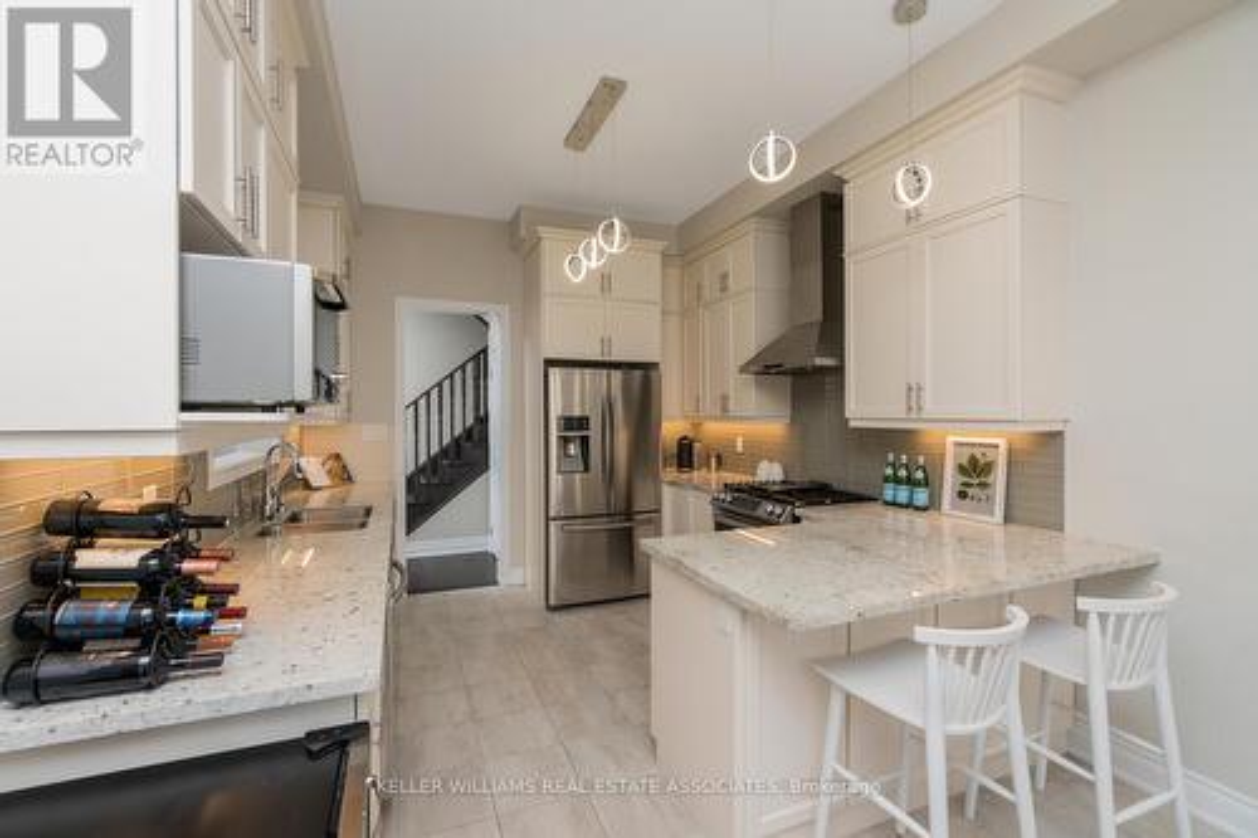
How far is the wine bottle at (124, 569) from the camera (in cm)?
117.4
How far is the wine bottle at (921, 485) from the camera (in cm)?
292.2
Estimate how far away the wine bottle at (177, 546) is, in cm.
127.1
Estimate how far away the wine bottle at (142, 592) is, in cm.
118.9
